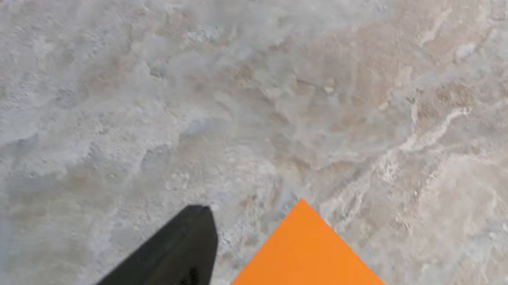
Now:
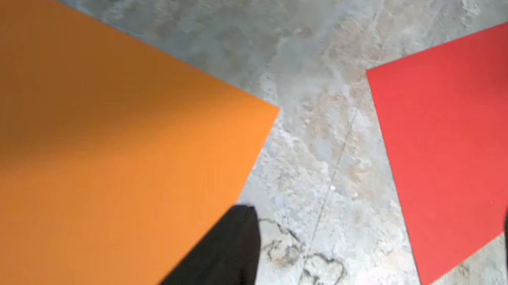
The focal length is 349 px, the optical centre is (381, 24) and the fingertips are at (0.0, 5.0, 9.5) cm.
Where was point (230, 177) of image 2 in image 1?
out of view
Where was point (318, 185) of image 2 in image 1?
out of view
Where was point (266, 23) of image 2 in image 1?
[416, 251]
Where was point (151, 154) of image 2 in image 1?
out of view
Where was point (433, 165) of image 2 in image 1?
out of view
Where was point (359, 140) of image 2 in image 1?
out of view
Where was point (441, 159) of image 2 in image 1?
out of view
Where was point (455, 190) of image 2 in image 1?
out of view
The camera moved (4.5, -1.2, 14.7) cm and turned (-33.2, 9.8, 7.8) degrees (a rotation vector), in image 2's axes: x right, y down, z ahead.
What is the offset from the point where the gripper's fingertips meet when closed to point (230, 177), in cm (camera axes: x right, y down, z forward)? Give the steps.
In image 1: out of view, so can't triangulate
Estimated depth: about 16.3 cm
Right of the camera: about -7.1 cm
Down from the camera: about 6.7 cm
Offset = (right, down, depth) - fingertips = (-7.1, 6.7, 16.3) - (0.0, 5.0, 9.5) = (-7.1, 1.7, 6.8) cm
Between the fingers? no
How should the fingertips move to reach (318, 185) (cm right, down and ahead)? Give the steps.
In image 1: out of view, so can't triangulate
Estimated depth: about 17.9 cm
Right of the camera: about -3.2 cm
Down from the camera: about 7.7 cm
Offset = (right, down, depth) - fingertips = (-3.2, 7.7, 17.9) - (0.0, 5.0, 9.5) = (-3.2, 2.7, 8.4) cm
Between the fingers? no
